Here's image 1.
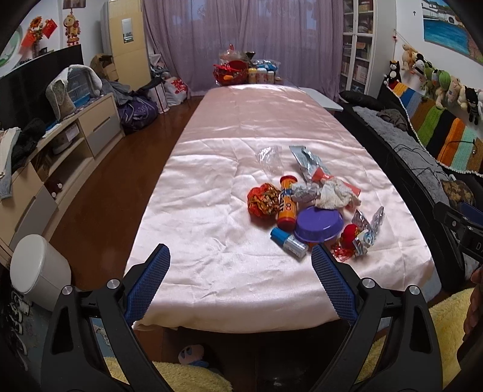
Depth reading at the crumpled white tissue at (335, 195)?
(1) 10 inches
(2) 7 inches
1
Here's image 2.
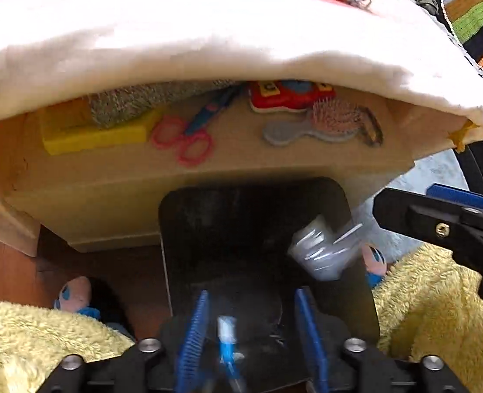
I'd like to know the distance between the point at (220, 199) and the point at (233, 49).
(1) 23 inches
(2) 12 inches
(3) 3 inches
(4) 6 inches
4
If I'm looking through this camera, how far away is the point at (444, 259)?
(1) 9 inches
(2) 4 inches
1
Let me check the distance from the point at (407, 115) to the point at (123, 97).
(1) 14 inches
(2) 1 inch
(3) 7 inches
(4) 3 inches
1
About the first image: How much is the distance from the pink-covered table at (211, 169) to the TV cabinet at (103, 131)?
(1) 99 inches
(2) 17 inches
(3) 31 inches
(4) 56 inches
4
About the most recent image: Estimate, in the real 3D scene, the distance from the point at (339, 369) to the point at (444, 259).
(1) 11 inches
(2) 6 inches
1
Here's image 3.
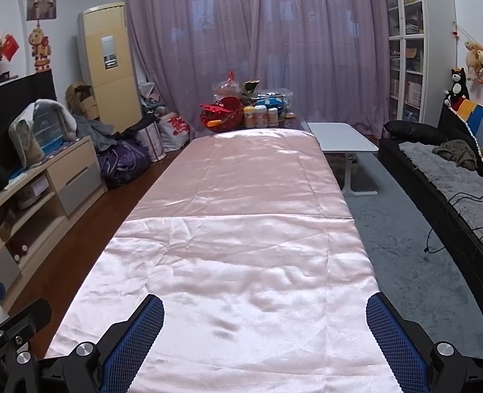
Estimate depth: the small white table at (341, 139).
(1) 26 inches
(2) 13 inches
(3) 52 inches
3
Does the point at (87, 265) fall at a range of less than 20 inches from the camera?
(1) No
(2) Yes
1
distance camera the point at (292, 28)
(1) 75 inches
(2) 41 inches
1
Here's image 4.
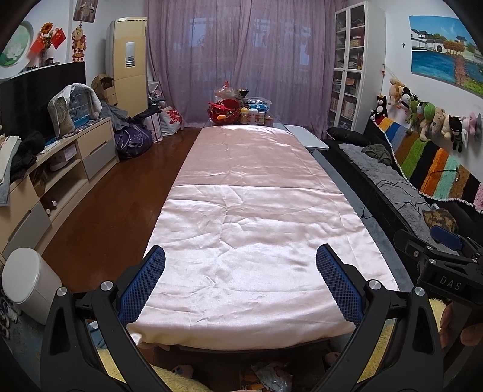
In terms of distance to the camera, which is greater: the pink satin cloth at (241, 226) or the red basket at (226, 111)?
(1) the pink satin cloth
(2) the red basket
2
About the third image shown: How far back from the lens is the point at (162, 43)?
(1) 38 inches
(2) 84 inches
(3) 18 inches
2
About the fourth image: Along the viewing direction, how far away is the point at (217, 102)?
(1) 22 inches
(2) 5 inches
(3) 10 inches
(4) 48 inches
4
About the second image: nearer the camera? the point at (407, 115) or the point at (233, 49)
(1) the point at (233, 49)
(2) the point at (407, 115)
1
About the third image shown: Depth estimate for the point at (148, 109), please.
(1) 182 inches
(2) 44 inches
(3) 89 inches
3
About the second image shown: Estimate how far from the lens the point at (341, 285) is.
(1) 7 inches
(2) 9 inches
2
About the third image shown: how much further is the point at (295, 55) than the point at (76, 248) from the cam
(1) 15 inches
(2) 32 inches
2
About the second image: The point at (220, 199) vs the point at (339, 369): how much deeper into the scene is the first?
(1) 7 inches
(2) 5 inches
1
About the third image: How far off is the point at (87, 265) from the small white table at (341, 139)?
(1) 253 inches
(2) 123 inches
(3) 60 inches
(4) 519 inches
3
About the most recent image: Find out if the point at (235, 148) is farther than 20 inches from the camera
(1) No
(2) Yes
2
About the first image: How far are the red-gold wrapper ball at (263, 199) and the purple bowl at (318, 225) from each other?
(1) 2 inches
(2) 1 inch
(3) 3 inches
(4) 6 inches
3
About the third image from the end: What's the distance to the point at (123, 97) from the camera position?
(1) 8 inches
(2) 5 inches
1
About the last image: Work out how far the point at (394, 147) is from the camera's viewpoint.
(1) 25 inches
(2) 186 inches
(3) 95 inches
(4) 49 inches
4
